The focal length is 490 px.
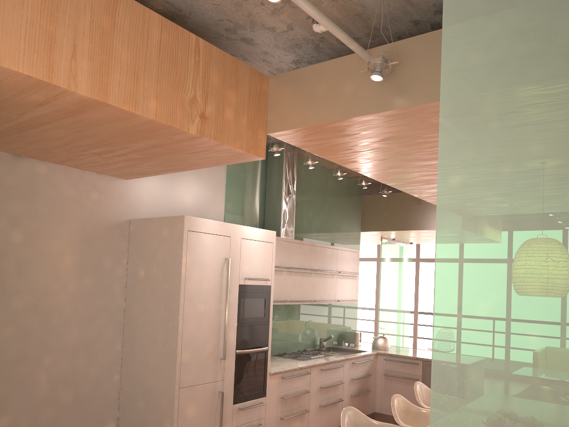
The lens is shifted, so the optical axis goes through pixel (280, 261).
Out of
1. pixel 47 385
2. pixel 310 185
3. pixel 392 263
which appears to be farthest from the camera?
pixel 392 263

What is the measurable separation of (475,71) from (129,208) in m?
3.45

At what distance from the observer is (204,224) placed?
4.08m

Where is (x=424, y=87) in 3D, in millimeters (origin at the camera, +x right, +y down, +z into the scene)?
(792, -958, 2699)

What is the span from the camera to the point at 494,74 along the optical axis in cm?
146

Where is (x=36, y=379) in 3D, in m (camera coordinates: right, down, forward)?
(-1.85, 0.90, 3.72)

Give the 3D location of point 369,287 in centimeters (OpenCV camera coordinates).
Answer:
(225, 66, 1241)

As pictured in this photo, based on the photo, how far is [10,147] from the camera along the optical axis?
11.0 ft

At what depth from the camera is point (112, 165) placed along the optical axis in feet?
12.5

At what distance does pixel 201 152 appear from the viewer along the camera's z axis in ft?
10.7

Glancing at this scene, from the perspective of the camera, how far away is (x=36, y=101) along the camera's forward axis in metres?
2.43

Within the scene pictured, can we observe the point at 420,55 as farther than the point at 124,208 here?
No

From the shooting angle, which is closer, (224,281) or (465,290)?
(465,290)

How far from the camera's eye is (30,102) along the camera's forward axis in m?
2.45

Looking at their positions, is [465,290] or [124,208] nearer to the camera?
[465,290]

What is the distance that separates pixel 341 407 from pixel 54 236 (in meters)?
3.79

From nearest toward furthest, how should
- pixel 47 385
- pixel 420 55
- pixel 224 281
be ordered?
1. pixel 420 55
2. pixel 47 385
3. pixel 224 281

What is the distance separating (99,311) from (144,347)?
19.1 inches

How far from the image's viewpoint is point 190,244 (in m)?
3.97

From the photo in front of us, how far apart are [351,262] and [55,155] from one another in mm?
4150

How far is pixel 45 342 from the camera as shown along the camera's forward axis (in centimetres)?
376

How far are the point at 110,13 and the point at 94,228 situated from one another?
80.7 inches

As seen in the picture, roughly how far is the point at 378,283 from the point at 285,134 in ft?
30.6
